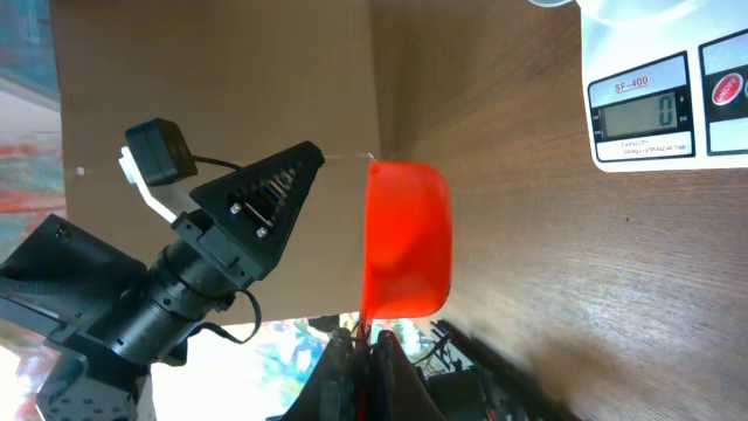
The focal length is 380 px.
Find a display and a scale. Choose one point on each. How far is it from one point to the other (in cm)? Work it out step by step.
Display: at (648, 115), depth ≈ 22.5 cm
Scale: at (663, 47), depth ≈ 20.8 cm
Difference across the image ≈ 3.4 cm
Depth difference = 22.5 - 20.8 = 1.7 cm
Straight-line distance = √(difference across the image² + depth difference²) = √(3.4² + 1.7²) = 3.8 cm
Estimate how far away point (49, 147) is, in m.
1.808
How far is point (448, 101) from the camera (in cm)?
55.2
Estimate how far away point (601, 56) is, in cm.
24.9
